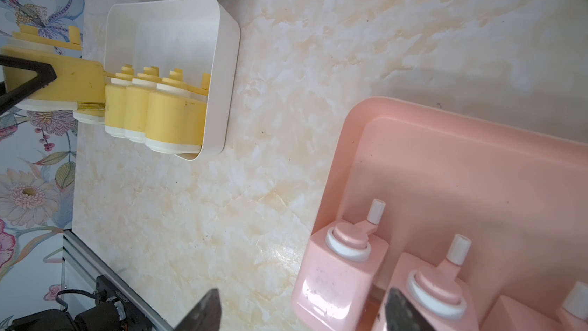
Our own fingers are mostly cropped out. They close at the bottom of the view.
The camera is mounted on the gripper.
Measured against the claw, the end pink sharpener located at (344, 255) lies right.
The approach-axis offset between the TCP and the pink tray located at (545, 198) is 3.3 in.
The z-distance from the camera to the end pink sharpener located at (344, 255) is 6.7 in.
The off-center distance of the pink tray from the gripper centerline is 6.9 in to the right.
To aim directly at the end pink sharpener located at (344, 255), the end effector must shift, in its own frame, down.
